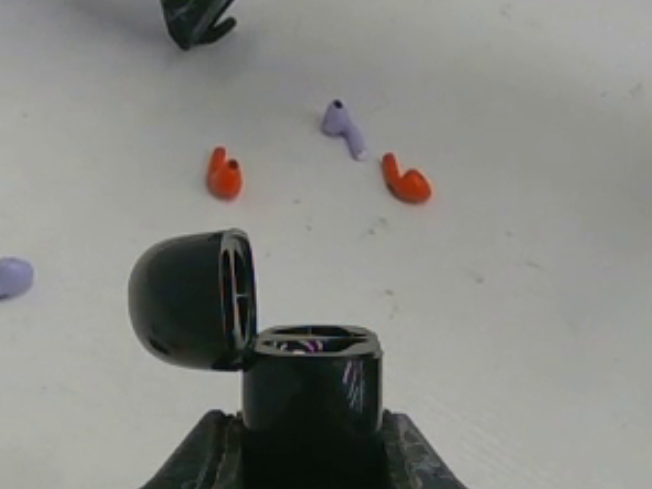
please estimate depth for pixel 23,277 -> Approximately 33.1cm
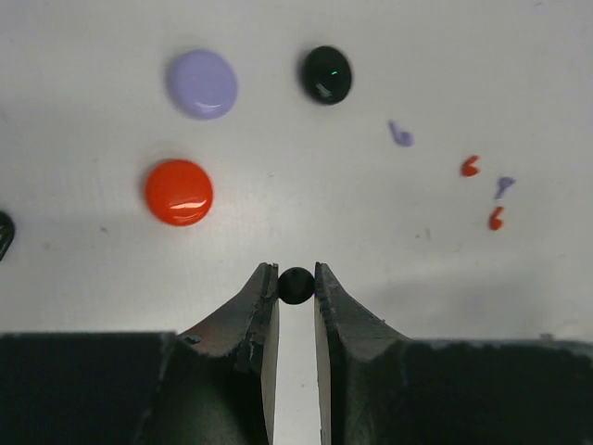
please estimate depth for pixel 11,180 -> Approximately 22.7cm
